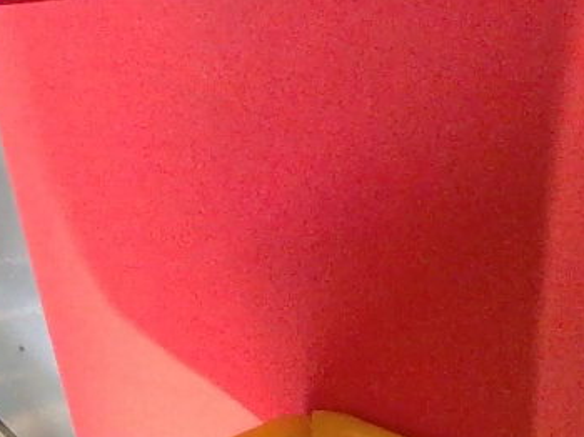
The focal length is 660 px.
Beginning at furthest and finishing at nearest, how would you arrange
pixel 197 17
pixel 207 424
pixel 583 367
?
pixel 207 424 → pixel 197 17 → pixel 583 367

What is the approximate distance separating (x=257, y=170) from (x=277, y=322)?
0.022 meters

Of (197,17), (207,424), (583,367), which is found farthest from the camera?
(207,424)

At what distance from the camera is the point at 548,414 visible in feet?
0.231

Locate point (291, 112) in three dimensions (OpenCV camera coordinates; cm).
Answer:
(0.0, -1.3, 8.1)

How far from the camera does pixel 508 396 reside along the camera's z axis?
73 mm

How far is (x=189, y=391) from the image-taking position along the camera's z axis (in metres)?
0.112

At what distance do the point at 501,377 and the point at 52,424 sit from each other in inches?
5.09

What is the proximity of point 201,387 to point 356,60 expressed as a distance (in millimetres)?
62

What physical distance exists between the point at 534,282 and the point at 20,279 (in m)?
0.137

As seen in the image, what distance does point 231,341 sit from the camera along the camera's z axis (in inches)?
3.95

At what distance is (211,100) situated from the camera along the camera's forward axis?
9.1 cm

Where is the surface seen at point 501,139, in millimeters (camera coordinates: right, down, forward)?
(21, -8, 65)

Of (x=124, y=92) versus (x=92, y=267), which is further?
(x=92, y=267)

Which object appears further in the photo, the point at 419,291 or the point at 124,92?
the point at 124,92

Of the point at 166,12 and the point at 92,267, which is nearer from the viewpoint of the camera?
the point at 166,12

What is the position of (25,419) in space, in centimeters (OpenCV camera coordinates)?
(-7.2, 5.4, 17.8)

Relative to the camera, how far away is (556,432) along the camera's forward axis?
0.070 metres

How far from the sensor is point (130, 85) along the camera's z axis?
0.346 ft

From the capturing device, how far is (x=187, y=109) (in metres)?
0.096

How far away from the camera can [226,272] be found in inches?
3.84
